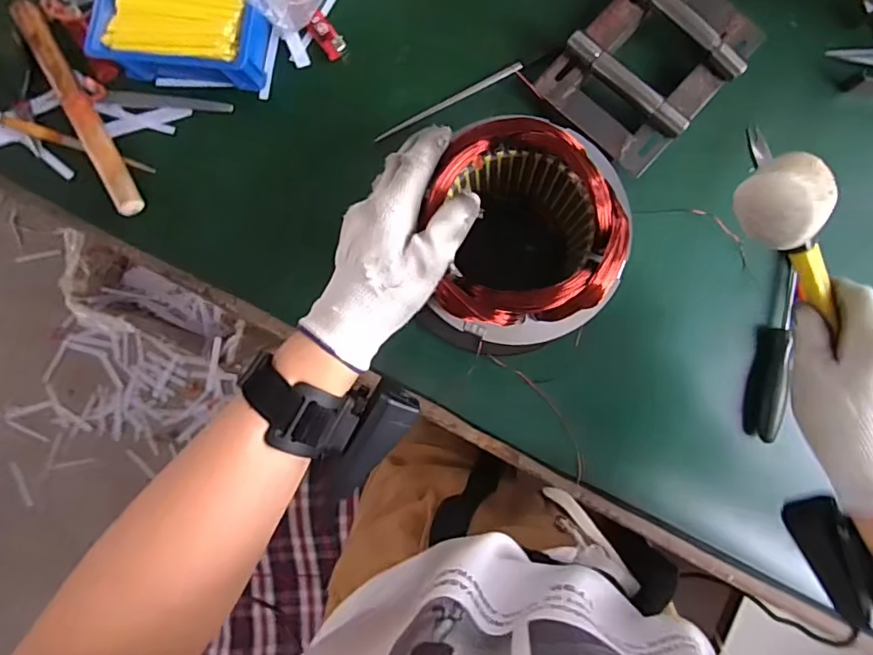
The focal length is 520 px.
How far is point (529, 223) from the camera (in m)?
0.348
